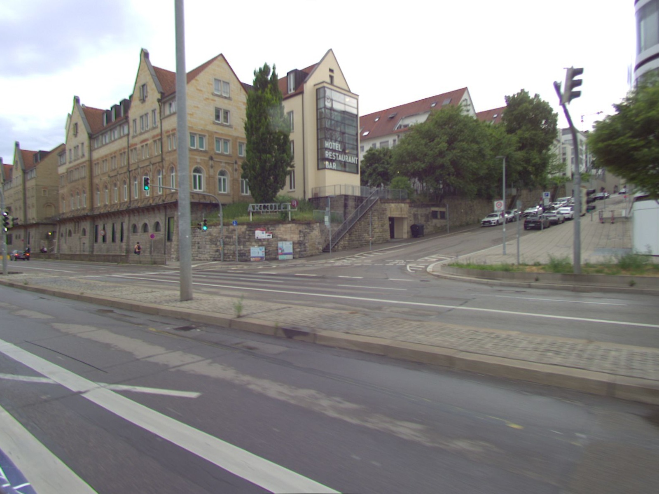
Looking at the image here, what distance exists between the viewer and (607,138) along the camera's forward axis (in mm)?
14507

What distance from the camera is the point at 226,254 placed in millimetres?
33579

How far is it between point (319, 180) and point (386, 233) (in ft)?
28.4

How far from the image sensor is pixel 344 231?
122ft

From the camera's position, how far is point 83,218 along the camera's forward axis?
179 ft

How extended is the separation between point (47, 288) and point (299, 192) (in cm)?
3047

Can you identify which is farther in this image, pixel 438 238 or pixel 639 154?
pixel 438 238

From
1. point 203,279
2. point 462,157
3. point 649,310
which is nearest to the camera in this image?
point 649,310

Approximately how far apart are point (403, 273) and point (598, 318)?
12460mm

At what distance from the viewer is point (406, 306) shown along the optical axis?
1023cm

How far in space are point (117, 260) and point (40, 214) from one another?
49.1 meters

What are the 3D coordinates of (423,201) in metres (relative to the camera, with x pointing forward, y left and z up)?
(48.04, -10.84, 5.12)

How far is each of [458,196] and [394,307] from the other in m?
47.5

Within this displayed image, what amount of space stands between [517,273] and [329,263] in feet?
46.6

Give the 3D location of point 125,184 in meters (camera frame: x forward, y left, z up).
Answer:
(47.77, 24.24, 7.18)

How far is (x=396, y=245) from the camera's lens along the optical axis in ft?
126

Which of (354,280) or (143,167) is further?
(143,167)

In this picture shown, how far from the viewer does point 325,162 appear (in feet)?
136

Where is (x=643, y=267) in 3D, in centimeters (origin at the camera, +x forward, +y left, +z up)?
(1472, -1090, -70)

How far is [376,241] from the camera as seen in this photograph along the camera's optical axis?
132ft

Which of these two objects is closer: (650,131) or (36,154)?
(650,131)

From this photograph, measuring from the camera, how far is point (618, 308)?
387 inches

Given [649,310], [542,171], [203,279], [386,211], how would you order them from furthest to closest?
[542,171] > [386,211] > [203,279] > [649,310]
